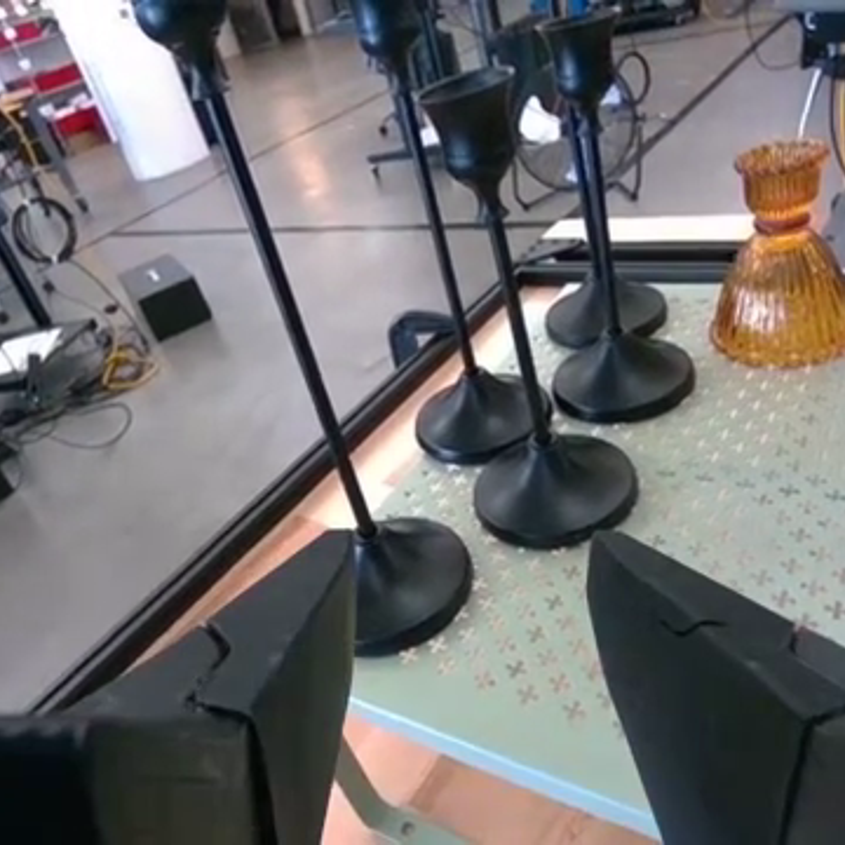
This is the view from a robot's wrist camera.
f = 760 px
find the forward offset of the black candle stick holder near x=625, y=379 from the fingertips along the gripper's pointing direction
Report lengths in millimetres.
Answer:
248 millimetres
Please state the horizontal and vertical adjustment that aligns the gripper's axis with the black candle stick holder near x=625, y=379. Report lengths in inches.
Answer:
right: 3.6 inches, down: 1.7 inches
